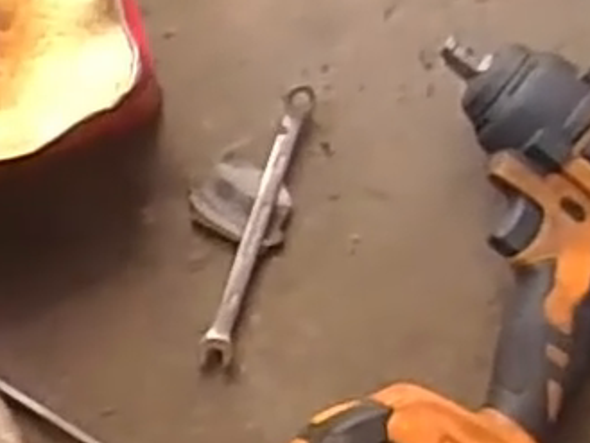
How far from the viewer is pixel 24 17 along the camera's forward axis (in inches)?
23.00

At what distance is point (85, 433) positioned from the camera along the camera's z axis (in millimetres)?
557

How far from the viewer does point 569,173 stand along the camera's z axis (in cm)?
54.5

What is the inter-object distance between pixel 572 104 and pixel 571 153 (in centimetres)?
2.2

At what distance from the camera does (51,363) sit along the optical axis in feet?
1.858

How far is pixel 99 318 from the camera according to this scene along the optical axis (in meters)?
0.571

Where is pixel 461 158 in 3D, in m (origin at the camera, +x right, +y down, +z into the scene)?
(0.082, -0.031, 0.601)

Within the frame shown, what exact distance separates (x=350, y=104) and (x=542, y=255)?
4.84 inches

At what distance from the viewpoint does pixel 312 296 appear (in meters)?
0.584

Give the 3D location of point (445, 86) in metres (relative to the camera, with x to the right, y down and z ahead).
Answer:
(0.074, -0.066, 0.602)

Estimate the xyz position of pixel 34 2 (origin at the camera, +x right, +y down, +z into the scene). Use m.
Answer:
(-0.127, -0.106, 0.589)

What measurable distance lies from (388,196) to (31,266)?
0.176m

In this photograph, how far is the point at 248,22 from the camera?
0.599 metres

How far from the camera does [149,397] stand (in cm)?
56.5

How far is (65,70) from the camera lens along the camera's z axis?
58.2 cm

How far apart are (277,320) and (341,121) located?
10.4 centimetres
